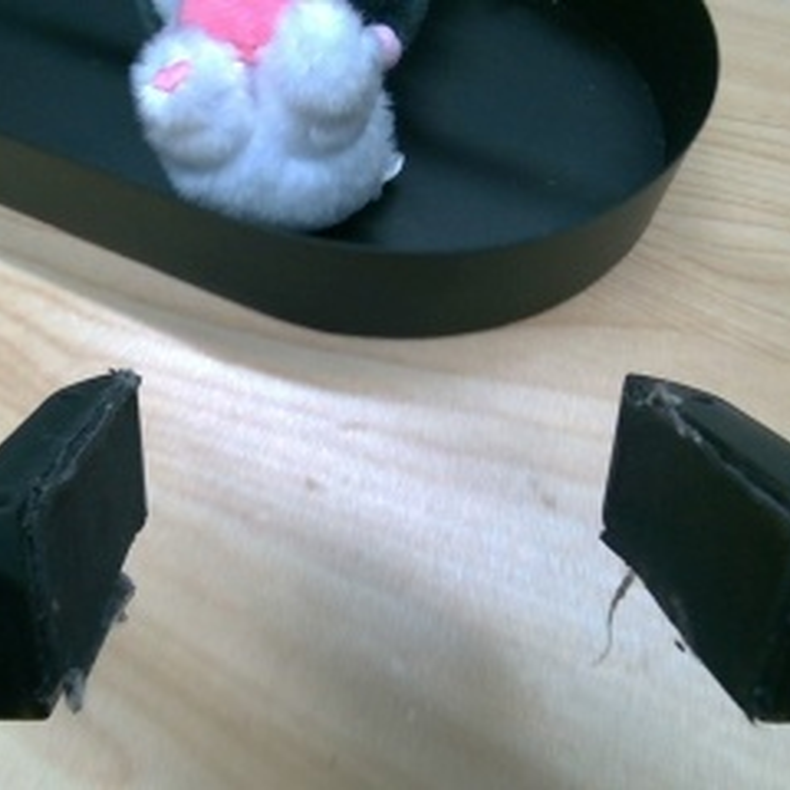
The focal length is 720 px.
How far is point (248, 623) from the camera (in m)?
0.133
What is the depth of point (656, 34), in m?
0.196
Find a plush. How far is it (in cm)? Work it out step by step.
Pixel: (271, 133)
Edge pixels: (136, 115), (393, 115)
Span in the image = 393 − 136 = 257 px
True span ≈ 5.6 cm
Depth = focal length × true span / span in the image = 720 × 5.6 / 257 = 15.7 cm
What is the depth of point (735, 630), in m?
0.075
